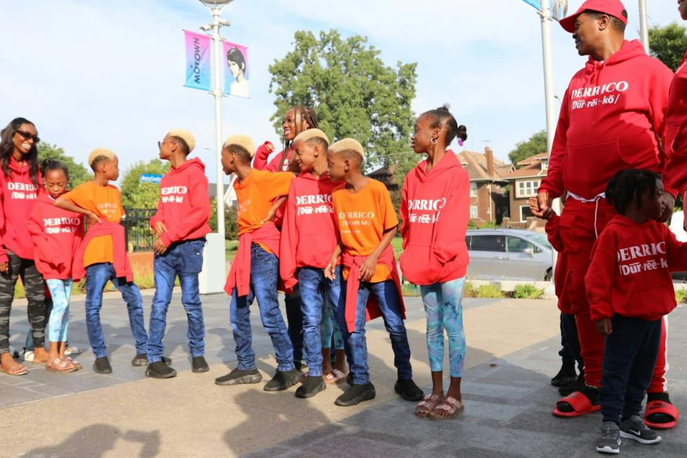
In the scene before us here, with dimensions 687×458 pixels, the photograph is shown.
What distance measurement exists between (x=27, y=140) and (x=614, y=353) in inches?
195

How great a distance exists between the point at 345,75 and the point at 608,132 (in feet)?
160

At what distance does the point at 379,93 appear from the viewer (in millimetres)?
51050

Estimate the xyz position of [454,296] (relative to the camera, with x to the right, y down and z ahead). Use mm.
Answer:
(682, 416, 4155)

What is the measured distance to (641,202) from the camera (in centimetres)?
343

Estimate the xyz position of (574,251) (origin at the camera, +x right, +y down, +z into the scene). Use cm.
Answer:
(133, 13, 388)

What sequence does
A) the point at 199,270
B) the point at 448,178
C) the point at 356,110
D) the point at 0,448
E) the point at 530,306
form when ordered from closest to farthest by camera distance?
the point at 0,448, the point at 448,178, the point at 199,270, the point at 530,306, the point at 356,110

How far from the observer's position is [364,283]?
4.64 metres

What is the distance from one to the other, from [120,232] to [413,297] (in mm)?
7044

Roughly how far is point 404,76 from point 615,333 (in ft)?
164

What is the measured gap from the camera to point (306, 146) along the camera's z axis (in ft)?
16.0

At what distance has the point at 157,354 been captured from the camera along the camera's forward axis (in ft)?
18.1

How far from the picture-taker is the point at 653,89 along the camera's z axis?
144 inches

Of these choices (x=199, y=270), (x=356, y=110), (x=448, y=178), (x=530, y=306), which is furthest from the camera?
(x=356, y=110)

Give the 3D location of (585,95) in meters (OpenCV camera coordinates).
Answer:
(1.38, -0.76, 3.84)

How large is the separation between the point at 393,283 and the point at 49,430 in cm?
232

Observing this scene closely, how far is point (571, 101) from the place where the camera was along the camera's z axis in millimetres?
3960

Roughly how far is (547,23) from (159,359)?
9050mm

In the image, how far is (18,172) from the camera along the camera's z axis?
19.2 ft

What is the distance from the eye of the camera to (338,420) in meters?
4.04

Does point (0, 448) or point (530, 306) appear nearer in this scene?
point (0, 448)

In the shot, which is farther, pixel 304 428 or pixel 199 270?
pixel 199 270

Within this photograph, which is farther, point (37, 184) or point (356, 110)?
point (356, 110)
